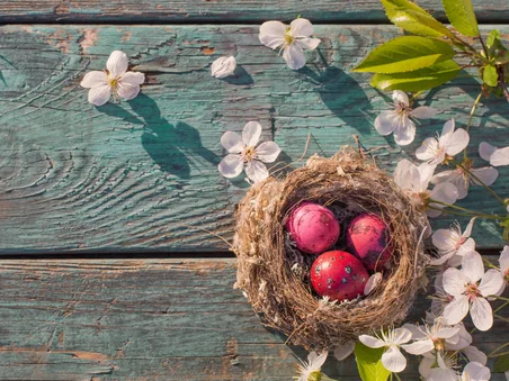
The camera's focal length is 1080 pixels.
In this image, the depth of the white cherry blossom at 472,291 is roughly 55.7 centimetres.
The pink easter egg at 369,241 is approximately 2.3 centimetres in width.
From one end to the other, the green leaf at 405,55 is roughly 5.2 centimetres.
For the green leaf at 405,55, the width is 1.8 centimetres.
